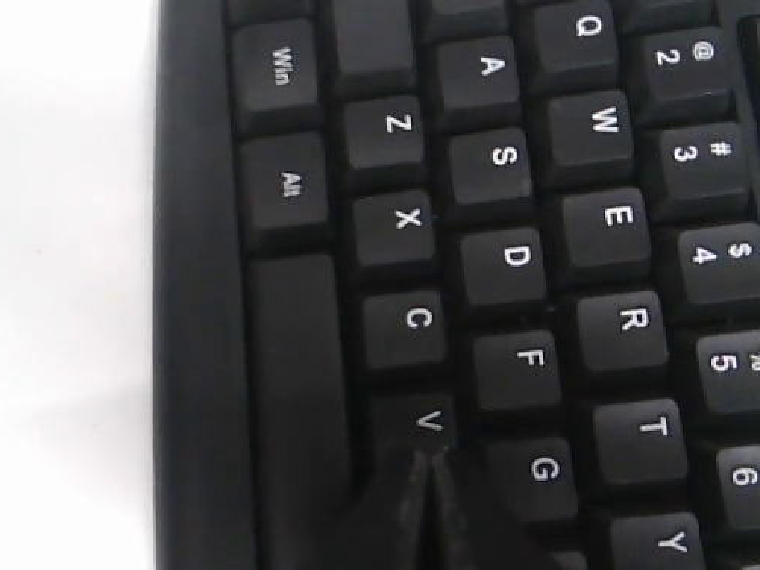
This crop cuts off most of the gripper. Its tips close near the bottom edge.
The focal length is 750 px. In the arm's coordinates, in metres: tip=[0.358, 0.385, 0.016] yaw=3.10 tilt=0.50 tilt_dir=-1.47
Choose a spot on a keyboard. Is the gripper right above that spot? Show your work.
Keyboard: pixel (580, 243)
Spot straight below the gripper: (431, 536)
Error right in the picture ≈ 0.026 m
Error up in the picture ≈ 0.052 m
Picture right, in the arm's axes = (cos(yaw), sin(yaw)) = (cos(3.10), sin(3.10)) = (-0.999, 0.042)
Picture up, in the arm's axes = (-sin(yaw), cos(yaw)) = (-0.042, -0.999)
Move = error right · picture right + error up · picture up = 0.026 · (-0.999, 0.042) + 0.052 · (-0.042, -0.999) = (-0.028, -0.051) m
Target = tip + move = (0.358, 0.385) + (-0.028, -0.051) = (0.330, 0.334) m
Distance to move = √((-0.028)² + (-0.051)²) = 0.058 m
Lined up (within 0.02 m)? 0.058 ≥ 0.02, so no
